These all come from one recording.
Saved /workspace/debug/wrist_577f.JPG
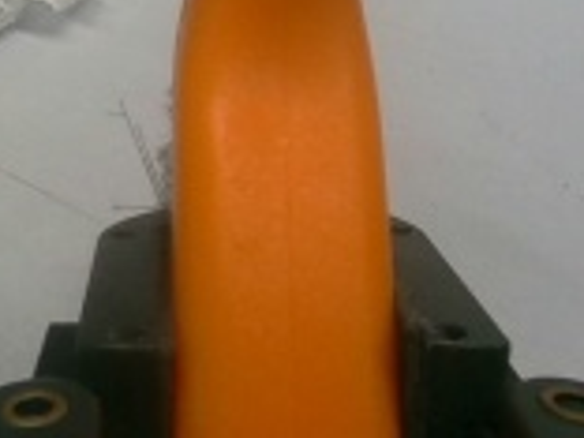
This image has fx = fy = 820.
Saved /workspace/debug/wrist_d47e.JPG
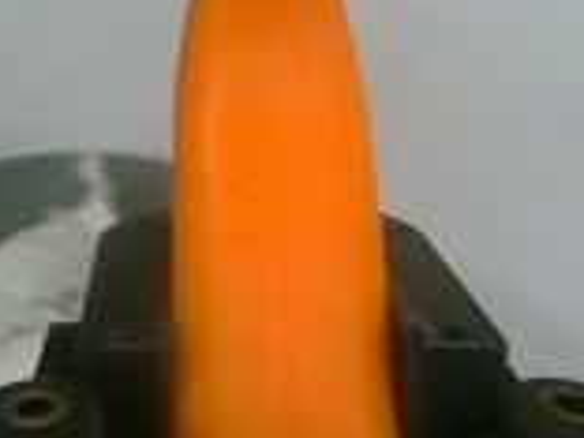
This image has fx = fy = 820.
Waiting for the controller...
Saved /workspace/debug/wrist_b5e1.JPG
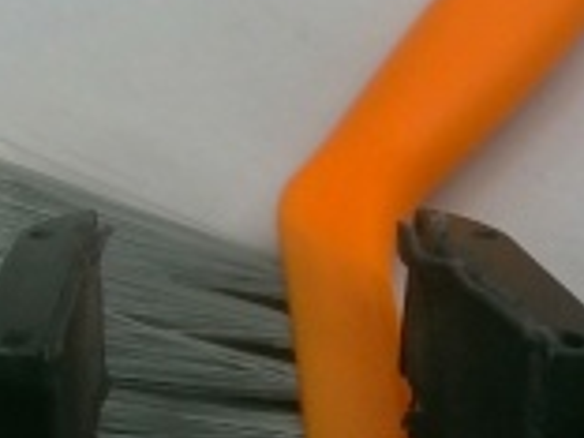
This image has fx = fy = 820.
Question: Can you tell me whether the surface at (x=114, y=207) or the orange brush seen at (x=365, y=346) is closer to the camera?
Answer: It's the orange brush seen at (x=365, y=346).

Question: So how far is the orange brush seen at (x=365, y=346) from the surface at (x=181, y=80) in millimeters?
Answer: approx 75 mm

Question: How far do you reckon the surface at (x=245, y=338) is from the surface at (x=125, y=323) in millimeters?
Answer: roughly 20 mm

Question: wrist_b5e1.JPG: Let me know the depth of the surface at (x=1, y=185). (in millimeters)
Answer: Roughly 156 mm.

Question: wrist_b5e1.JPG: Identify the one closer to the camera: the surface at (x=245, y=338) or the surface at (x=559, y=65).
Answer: That's the surface at (x=245, y=338).

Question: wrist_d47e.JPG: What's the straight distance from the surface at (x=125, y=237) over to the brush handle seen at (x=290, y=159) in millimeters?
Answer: Somewhere around 26 mm.

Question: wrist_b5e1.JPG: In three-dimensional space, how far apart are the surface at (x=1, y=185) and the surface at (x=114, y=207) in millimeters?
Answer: My estimate is 25 mm.

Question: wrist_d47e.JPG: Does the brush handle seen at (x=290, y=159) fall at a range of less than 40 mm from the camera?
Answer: No

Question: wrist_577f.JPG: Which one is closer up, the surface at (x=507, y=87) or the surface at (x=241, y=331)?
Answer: Looks like the surface at (x=241, y=331).

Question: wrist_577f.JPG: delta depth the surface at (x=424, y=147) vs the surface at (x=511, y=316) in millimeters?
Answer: by 33 mm

